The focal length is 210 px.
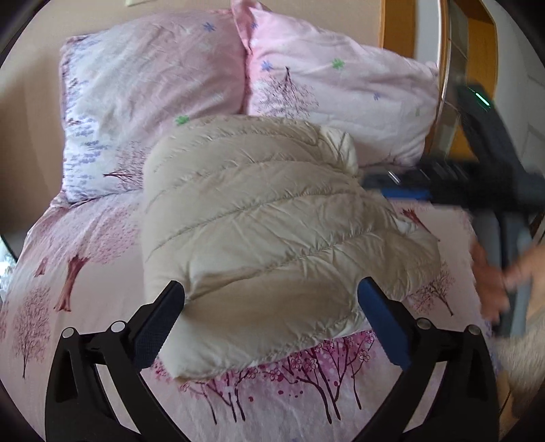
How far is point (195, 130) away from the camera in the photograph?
7.88 inches

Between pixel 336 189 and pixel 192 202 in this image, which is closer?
pixel 192 202

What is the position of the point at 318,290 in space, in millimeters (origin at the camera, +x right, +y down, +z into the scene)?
(26, 40, 111)

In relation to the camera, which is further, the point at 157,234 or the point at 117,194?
the point at 117,194

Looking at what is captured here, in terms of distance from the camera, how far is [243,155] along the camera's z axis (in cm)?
16.9

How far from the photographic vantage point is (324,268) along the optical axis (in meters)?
0.118

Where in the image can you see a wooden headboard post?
[477,51]

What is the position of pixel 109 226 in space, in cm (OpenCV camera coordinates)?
(-25.6, 1.1, 25.6)

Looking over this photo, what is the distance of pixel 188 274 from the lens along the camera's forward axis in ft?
0.366

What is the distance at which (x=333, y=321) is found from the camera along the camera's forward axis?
107mm

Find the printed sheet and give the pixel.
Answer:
[84, 258]

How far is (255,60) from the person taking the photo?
1.035 feet

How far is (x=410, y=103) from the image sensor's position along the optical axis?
34.7 cm

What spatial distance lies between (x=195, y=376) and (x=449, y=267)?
34.2 centimetres

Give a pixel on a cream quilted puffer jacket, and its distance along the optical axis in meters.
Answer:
(272, 231), 0.126 meters

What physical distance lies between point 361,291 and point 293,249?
0.152ft

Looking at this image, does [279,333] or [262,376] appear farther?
[262,376]

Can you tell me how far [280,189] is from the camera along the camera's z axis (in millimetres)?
147

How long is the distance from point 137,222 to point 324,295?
0.287 m

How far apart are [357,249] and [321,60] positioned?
1.117 ft
